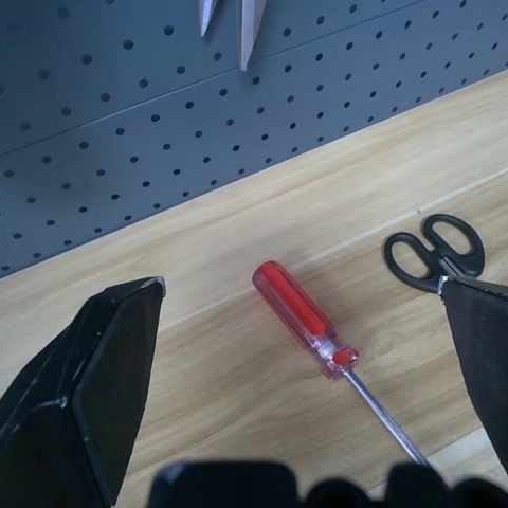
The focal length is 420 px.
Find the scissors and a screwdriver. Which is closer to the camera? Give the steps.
Scissors: at (438, 253), depth ~ 27.0 cm
Screwdriver: at (302, 327), depth ~ 24.1 cm
Depths: 24.1 < 27.0
Closer: screwdriver
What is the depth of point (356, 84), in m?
0.32
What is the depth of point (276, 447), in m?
0.23
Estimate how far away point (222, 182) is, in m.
0.34
